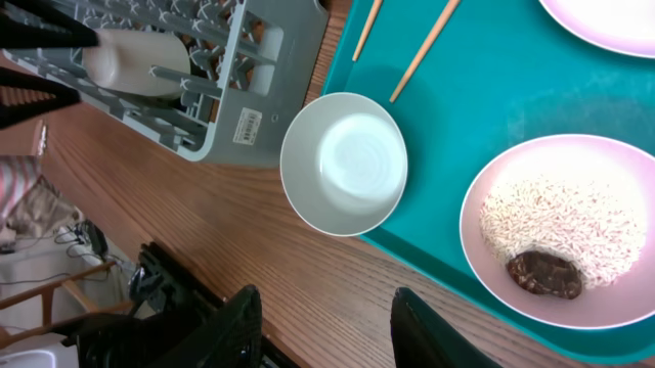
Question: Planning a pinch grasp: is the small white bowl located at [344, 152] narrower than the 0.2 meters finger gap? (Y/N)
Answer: Y

